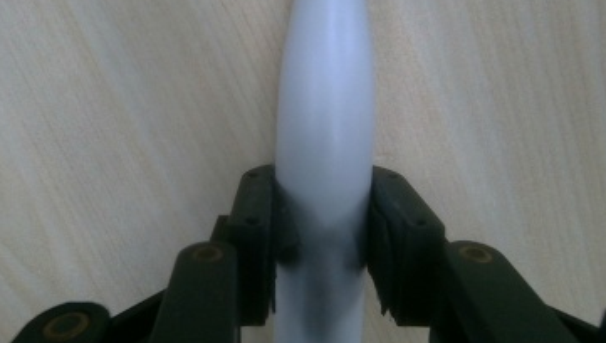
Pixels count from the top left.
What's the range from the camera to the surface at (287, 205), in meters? 0.086
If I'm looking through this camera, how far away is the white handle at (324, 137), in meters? 0.080
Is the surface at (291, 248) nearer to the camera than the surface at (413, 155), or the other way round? surface at (291, 248)
